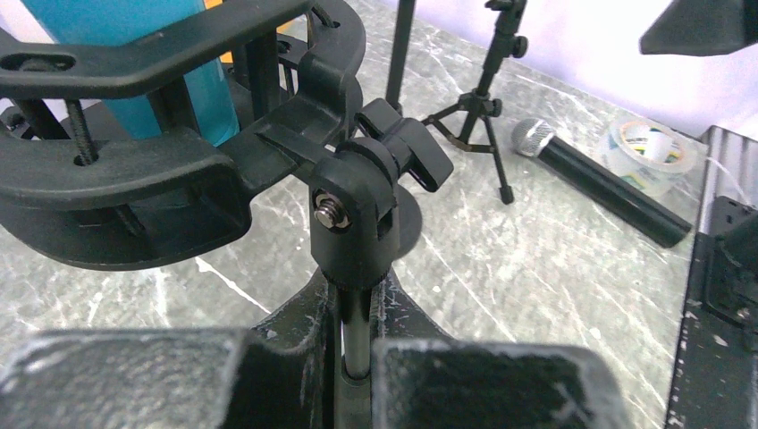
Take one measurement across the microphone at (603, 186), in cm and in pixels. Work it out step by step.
Actual size: about 22.7 cm
Edges: (517, 126), (679, 240)
Size in pixels = sqrt((679 - 517)^2 + (240 - 126)^2) = 198 px
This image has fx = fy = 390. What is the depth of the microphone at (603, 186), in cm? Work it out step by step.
Distance from the camera = focal length * actual size / size in pixels = 390 * 22.7 / 198 = 44.7 cm
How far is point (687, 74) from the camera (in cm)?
59.8
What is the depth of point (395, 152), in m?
0.09
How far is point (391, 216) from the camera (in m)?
0.09
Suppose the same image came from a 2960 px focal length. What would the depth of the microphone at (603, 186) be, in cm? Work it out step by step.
Distance from the camera = focal length * actual size / size in pixels = 2960 * 22.7 / 198 = 339.4 cm
